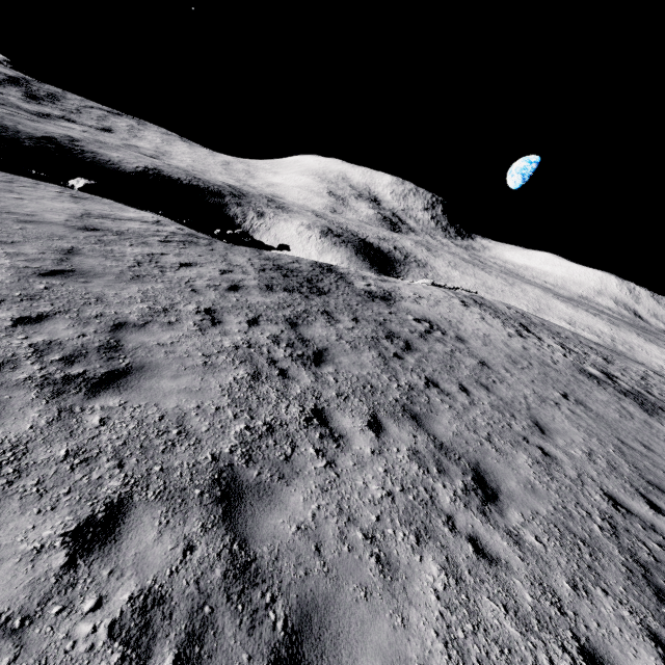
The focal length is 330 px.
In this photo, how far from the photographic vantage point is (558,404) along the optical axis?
10367mm

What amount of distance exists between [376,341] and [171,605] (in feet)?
26.9

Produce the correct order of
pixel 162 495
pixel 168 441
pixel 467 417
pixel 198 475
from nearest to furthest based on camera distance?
pixel 162 495 → pixel 198 475 → pixel 168 441 → pixel 467 417

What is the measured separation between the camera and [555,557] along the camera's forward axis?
4.34 metres

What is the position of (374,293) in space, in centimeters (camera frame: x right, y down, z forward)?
(209, -194, 1655)

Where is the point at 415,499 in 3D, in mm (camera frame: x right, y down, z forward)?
(1128, 2277, 4539)

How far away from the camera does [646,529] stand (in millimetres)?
5707

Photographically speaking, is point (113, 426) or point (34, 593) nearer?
point (34, 593)

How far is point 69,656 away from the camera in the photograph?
2.07 m

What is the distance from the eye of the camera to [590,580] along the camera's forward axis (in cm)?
416

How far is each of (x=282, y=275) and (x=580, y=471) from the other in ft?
36.5

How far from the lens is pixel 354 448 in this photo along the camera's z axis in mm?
5102

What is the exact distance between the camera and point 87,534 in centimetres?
273

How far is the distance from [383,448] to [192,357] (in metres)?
3.66

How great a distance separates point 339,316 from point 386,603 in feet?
28.2

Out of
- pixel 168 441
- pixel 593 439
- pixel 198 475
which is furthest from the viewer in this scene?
pixel 593 439

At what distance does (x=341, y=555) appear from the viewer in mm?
3404

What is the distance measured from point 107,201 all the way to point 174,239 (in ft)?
21.4

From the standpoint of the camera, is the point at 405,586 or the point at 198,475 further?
the point at 198,475

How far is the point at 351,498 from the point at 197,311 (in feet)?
18.5

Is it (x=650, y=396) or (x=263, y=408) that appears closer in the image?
(x=263, y=408)

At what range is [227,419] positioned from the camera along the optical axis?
4.73 meters

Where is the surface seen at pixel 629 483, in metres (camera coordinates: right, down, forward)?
(6.28, 3.20, 7.04)
